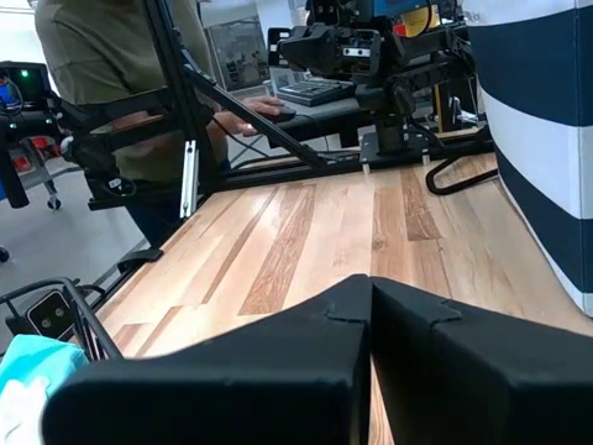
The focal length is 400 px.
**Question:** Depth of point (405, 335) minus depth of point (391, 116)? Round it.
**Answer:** around -63cm

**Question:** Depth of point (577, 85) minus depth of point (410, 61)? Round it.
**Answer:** around -50cm

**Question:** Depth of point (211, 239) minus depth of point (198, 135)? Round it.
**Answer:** around -17cm

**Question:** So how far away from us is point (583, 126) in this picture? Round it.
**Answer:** around 22cm

